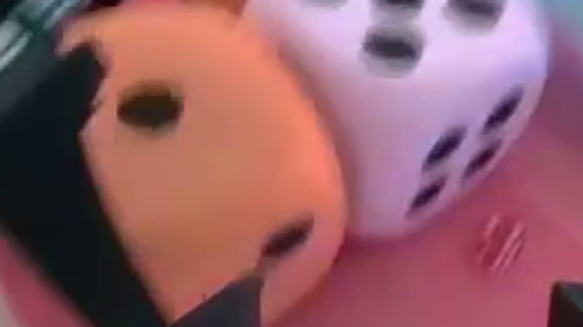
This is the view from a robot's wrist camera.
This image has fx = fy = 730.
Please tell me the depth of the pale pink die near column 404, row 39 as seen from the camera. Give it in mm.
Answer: 210 mm.
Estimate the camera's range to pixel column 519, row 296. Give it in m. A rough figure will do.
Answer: 0.25 m.
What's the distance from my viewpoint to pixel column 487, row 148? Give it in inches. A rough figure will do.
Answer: 10 in.
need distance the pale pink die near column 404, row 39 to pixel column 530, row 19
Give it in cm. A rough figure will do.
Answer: 5 cm.
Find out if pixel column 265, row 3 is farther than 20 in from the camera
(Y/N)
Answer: N.
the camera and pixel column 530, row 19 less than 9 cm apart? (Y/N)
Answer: N.
